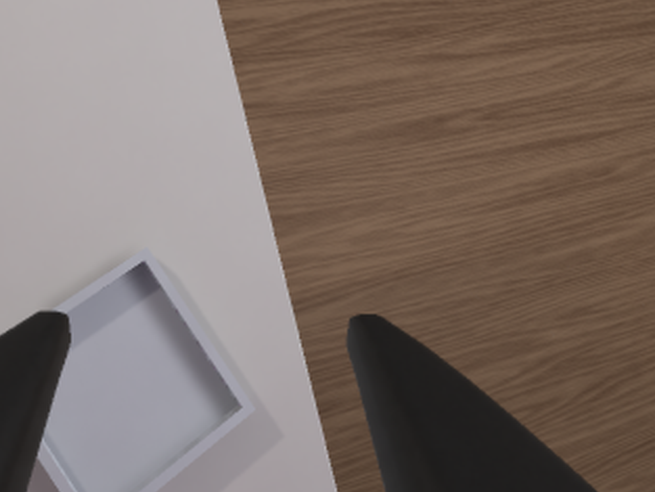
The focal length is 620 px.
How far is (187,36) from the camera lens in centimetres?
41.3

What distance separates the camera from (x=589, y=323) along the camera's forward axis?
1599mm

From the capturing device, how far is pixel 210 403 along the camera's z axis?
391 millimetres

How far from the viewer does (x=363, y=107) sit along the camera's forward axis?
1.427 metres

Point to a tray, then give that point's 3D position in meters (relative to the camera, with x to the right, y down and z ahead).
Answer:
(132, 394), at (-0.120, 0.090, 0.372)

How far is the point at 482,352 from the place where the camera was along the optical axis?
4.834 ft

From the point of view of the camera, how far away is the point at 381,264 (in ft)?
4.591

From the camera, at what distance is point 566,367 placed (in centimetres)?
155.7
